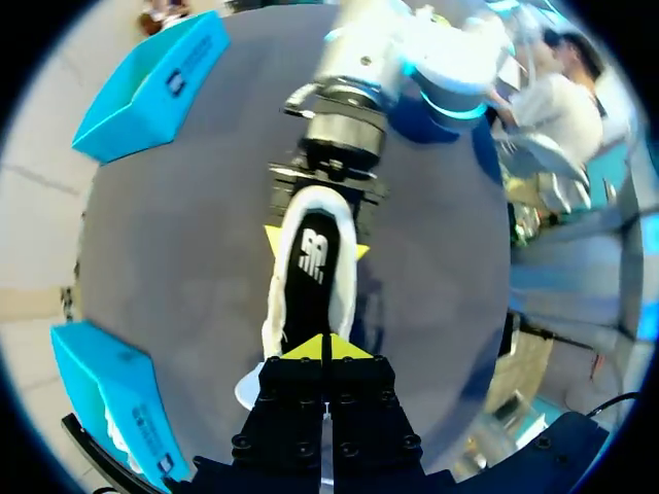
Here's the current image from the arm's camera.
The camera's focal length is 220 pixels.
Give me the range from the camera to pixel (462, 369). ~278 millimetres
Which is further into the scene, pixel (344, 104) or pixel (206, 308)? pixel (206, 308)
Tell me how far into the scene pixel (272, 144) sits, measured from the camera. ~304 millimetres
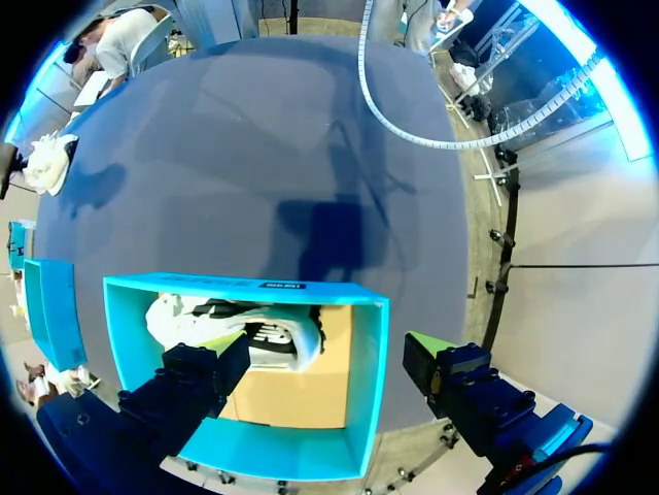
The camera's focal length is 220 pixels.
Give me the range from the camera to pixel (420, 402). ~350 millimetres
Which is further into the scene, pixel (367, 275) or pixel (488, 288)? pixel (488, 288)
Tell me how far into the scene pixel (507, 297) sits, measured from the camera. ~1095 millimetres
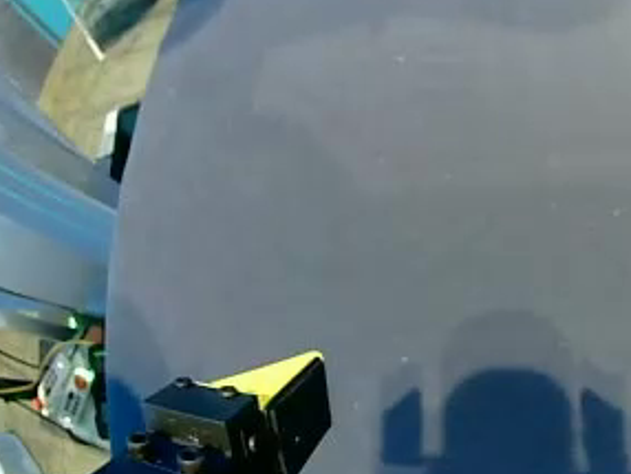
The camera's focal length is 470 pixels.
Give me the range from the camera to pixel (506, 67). ~264 millimetres
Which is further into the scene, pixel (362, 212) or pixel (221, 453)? pixel (362, 212)
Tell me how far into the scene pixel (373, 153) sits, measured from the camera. ~284 millimetres
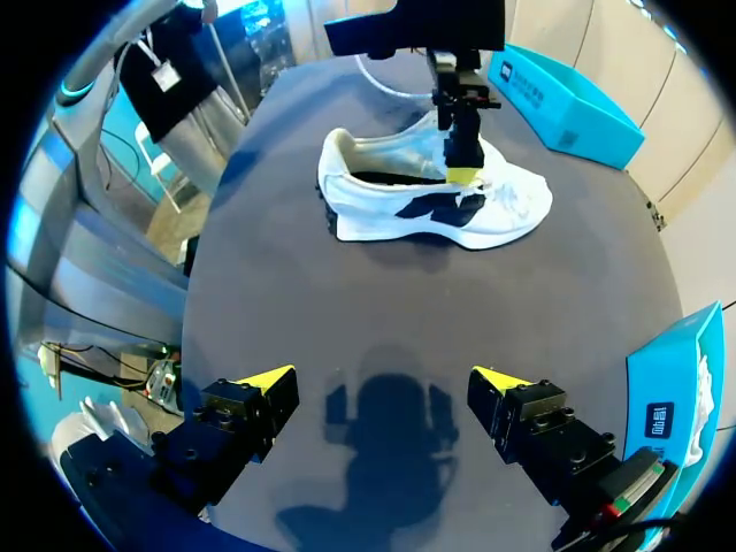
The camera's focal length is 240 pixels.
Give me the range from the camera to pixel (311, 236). ~294 millimetres
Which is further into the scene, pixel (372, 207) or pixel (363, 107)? pixel (363, 107)
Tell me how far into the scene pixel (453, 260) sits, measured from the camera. ~274 millimetres
